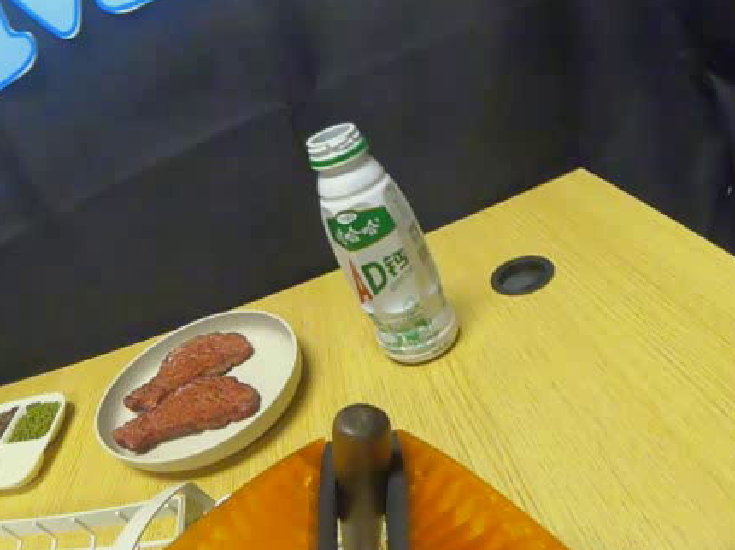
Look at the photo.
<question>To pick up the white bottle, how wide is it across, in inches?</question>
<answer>2.2</answer>
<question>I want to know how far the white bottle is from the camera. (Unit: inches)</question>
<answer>13.3</answer>
